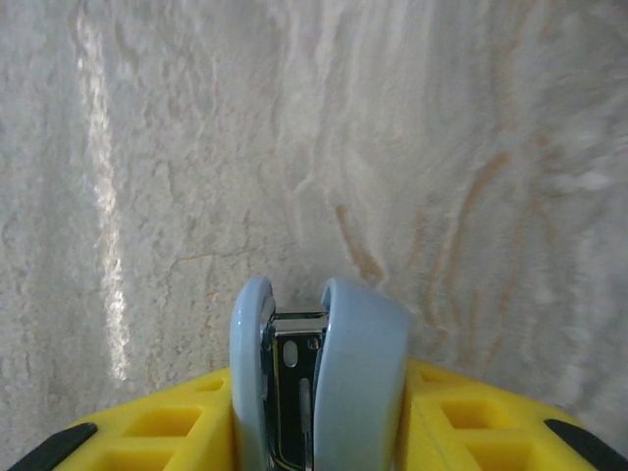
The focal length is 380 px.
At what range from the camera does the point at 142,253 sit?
0.339ft

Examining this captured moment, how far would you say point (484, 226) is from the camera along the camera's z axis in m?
0.108

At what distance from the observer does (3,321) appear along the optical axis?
10.2 cm

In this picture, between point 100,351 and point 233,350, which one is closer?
point 233,350

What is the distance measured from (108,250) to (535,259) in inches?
4.69

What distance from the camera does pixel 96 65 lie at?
10.2 centimetres

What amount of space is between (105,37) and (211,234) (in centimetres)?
6.0

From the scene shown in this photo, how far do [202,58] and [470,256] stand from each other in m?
0.092

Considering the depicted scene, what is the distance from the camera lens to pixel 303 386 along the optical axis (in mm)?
75

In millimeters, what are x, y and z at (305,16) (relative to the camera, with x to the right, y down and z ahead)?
(-3, -61, 105)

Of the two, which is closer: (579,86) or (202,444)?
(202,444)

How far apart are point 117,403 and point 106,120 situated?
77 mm

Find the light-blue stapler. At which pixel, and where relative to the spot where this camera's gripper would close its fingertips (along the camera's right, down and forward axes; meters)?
(358,373), offset (0.007, -0.010, -0.024)

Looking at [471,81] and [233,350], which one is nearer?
[233,350]

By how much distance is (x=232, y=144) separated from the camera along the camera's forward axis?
0.104m

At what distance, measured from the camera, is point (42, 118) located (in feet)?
0.333

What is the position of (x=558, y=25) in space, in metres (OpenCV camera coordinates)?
(0.070, -0.060, 0.109)

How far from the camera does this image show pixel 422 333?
10.8 centimetres
